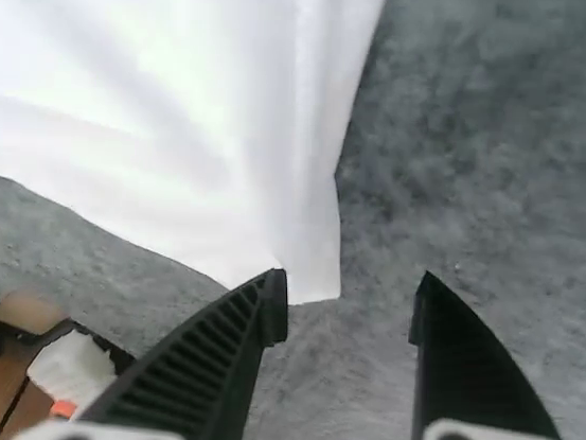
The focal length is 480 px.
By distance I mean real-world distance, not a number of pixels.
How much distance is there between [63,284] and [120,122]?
10.3 centimetres

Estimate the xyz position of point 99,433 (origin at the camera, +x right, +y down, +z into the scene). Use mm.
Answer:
(-30, 33, 77)

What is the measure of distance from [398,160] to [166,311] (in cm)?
12.2

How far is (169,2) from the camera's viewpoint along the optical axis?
10.6 cm

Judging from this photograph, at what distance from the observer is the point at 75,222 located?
17.5cm

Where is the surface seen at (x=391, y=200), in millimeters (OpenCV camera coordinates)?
(26, -5, 125)

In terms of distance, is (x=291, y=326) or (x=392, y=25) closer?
(x=392, y=25)

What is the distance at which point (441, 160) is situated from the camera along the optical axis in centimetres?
11.2

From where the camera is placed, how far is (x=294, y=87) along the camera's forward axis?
110mm

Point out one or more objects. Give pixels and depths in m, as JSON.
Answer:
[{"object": "white shirt", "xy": [315, 270], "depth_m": 0.153}]

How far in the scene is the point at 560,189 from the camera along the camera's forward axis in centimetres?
10.7

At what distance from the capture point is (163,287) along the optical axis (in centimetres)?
18.6

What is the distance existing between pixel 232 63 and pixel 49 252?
5.03 inches

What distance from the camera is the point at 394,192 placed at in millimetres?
123

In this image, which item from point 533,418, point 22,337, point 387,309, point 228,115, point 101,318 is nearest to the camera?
point 533,418

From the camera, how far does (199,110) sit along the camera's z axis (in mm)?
124

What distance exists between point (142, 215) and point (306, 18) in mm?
92

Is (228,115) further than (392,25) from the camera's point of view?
Yes
